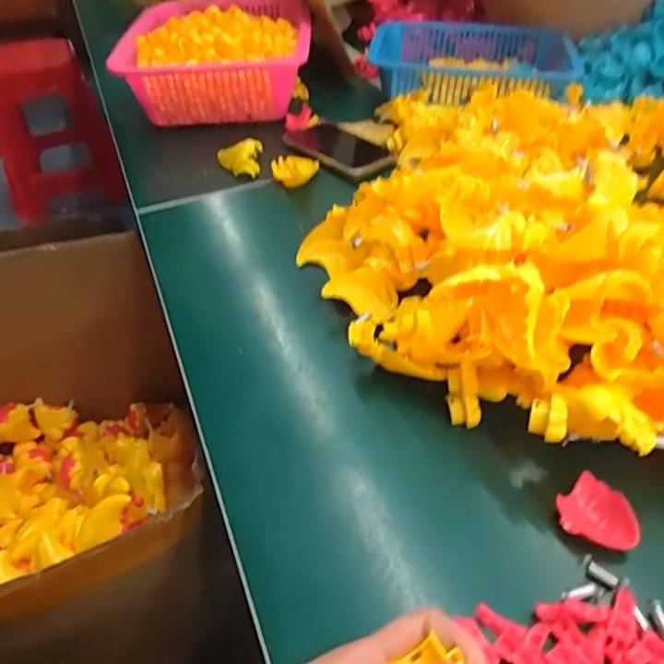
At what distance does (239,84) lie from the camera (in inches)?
28.84

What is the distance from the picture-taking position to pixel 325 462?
0.555 metres

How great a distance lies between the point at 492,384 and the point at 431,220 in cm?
16.1

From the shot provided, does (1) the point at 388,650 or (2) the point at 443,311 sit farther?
(2) the point at 443,311

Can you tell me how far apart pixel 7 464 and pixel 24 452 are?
1.51 inches

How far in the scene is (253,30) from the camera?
783mm

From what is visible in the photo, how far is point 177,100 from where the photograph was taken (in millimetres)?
747

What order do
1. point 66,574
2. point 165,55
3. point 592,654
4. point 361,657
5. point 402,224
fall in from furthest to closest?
point 165,55 → point 402,224 → point 66,574 → point 592,654 → point 361,657

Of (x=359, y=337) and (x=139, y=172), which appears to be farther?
(x=139, y=172)

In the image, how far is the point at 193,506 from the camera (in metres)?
0.420

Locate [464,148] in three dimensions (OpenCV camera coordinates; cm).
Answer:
(13.1, -18.2, 56.6)

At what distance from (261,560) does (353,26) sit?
933mm

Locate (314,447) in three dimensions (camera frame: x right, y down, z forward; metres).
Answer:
(-0.016, 0.111, 0.549)

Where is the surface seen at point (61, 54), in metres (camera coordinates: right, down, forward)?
(-0.768, -0.786, 1.616)

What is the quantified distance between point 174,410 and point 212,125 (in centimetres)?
40.6

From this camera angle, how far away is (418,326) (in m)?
0.403

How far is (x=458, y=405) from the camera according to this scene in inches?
15.82

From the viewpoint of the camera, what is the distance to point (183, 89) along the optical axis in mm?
724

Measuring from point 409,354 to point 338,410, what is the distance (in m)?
0.144

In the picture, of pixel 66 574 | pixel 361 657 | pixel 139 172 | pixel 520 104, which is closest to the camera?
pixel 361 657

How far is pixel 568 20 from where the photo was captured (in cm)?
83.4

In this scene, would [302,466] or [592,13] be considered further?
[592,13]

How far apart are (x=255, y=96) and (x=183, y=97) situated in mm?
94
